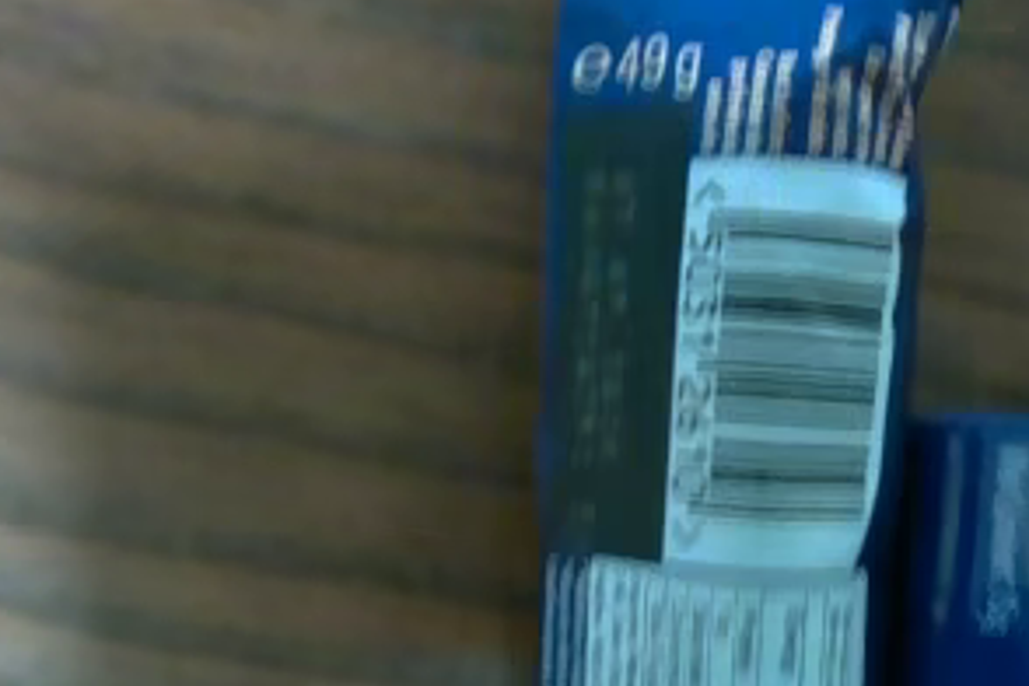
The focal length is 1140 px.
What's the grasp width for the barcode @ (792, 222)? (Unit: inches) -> 0.6 inches
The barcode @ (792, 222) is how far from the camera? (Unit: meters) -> 0.084 meters
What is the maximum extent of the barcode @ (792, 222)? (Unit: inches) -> 1.2 inches
